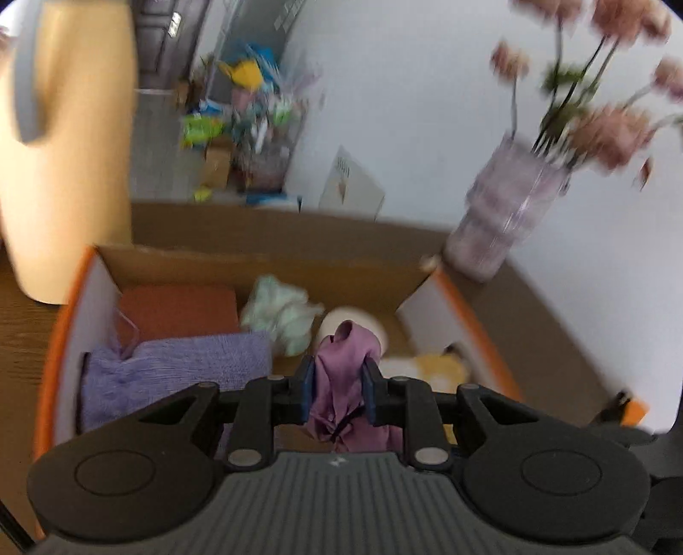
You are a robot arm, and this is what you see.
Between the spot at pixel (173, 433) and the spot at pixel (229, 320), the more distant from the lens is the spot at pixel (229, 320).
Between the spot at pixel (174, 198) and the spot at pixel (506, 131), the lens is nearest to the spot at pixel (506, 131).
Comparing the spot at pixel (265, 290) and the spot at pixel (358, 45), the smaller distance from the camera belongs to the spot at pixel (265, 290).
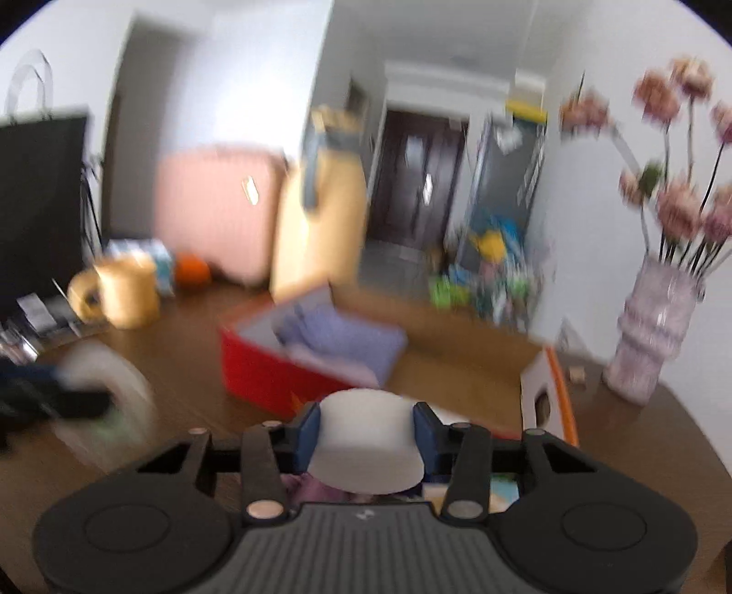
Between the spot at pixel (374, 485) and the spot at pixel (585, 466), the more distant from the lens is the spot at pixel (374, 485).
Comparing the spot at pixel (505, 253) and the spot at pixel (528, 294), the smaller distance from the camera belongs to the spot at pixel (528, 294).
